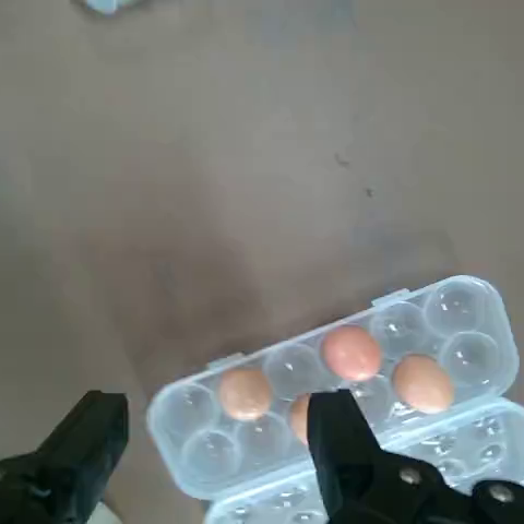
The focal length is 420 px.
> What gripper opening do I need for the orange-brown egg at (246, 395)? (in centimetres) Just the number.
4.3
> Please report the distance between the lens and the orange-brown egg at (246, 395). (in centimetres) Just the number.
33.0
